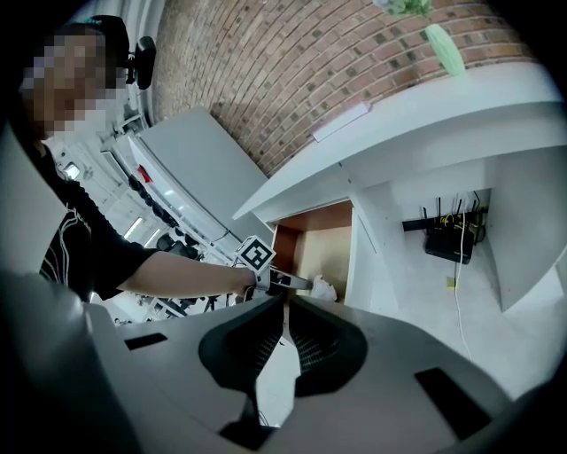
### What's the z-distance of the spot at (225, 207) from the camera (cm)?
80.8cm

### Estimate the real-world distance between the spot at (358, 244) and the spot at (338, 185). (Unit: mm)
117mm

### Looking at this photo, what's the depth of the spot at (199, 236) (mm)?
1130mm

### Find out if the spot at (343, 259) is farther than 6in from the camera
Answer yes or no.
Yes

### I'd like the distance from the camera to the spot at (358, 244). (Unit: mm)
238mm

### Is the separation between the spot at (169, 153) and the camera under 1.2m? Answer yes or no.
Yes

